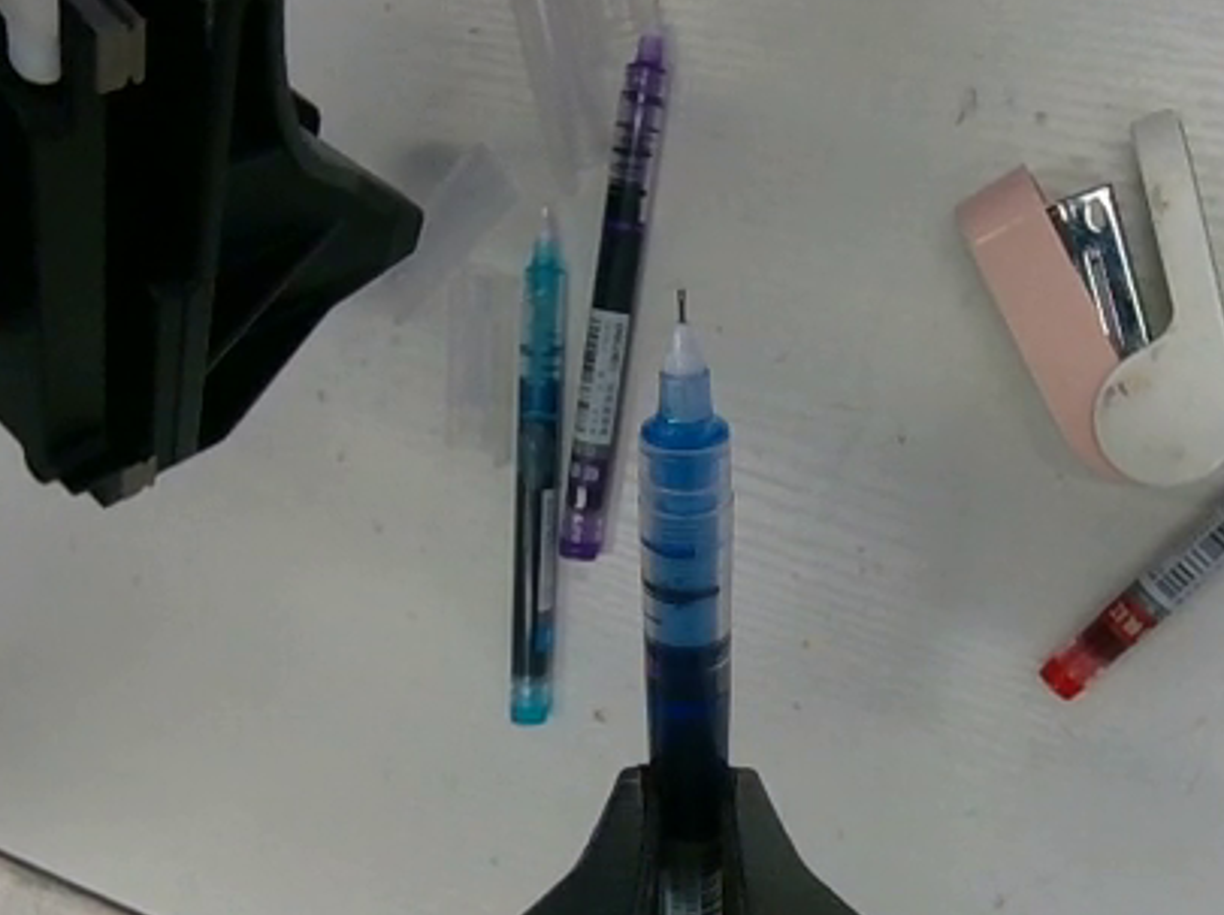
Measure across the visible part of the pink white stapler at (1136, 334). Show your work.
True size: about 5.5 cm
Opposite edges: (1079, 197), (1197, 478)
Size in the image = sqrt((1197 - 1079)^2 + (478 - 197)^2) = 305 px
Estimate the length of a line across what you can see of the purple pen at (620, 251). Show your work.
True size: about 11.4 cm
Opposite edges: (578, 556), (651, 33)
Size in the image = sqrt((651 - 578)^2 + (556 - 33)^2) = 528 px
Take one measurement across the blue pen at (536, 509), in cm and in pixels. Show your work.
True size: about 12.1 cm
Opposite edges: (530, 723), (545, 213)
Size in the image = sqrt((545 - 530)^2 + (723 - 213)^2) = 510 px
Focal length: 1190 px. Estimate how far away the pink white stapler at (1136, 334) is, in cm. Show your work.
Depth = focal length * true size / size in the image = 1190 * 5.5 / 305 = 21.5 cm
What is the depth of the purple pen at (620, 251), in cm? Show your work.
Depth = focal length * true size / size in the image = 1190 * 11.4 / 528 = 25.7 cm
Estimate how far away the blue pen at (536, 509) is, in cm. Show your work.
Depth = focal length * true size / size in the image = 1190 * 12.1 / 510 = 28.2 cm
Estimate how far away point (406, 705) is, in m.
0.314
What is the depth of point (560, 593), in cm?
29.1
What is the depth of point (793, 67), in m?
0.245
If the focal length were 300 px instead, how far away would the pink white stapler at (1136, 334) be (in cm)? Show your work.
Depth = focal length * true size / size in the image = 300 * 5.5 / 305 = 5.4 cm
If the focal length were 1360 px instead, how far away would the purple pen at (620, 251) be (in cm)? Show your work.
Depth = focal length * true size / size in the image = 1360 * 11.4 / 528 = 29.4 cm
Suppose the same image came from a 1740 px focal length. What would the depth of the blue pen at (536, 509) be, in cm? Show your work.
Depth = focal length * true size / size in the image = 1740 * 12.1 / 510 = 41.3 cm
